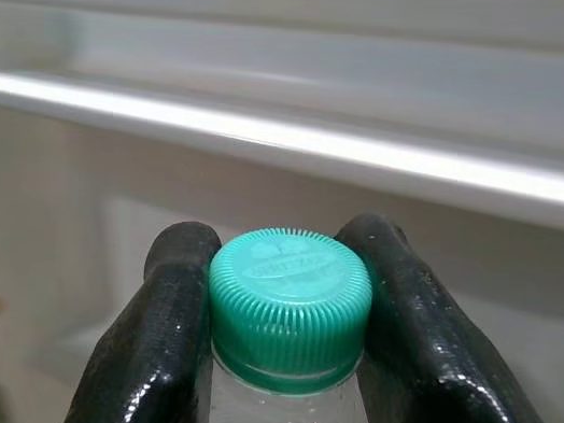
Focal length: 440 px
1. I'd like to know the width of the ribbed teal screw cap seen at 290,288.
roughly 2.6 centimetres
